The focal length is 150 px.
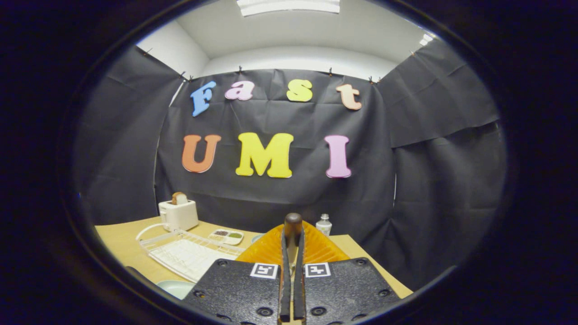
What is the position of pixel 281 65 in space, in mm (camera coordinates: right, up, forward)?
(-107, 1070, 1022)

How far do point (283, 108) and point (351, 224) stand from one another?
3.337ft

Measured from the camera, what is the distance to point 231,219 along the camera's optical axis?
2.666 ft

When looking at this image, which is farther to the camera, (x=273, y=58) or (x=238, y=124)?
(x=273, y=58)

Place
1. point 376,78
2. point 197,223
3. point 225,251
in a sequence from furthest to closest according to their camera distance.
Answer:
point 376,78, point 197,223, point 225,251

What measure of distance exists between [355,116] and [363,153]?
1.035ft

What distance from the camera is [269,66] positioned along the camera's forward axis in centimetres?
101.5

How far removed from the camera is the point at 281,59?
41.04 inches

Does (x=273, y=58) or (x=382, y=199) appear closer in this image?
(x=382, y=199)

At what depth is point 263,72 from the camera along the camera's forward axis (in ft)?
3.18

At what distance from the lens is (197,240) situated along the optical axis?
438mm

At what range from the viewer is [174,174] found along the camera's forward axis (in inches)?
31.79

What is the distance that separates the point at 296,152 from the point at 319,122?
0.953 feet

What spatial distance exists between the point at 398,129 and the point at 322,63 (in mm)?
985

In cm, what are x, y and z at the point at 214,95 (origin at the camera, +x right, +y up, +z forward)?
(-62.7, 64.8, 90.3)

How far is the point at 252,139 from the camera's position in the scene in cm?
89.7

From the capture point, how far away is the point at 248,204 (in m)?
0.83

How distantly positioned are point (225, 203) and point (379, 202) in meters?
1.01

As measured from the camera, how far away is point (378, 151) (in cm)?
88.0

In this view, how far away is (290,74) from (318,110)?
1.544ft

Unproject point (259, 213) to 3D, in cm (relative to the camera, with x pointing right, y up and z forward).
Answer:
(-20.2, -33.3, 82.8)

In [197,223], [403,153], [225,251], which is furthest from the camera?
[403,153]
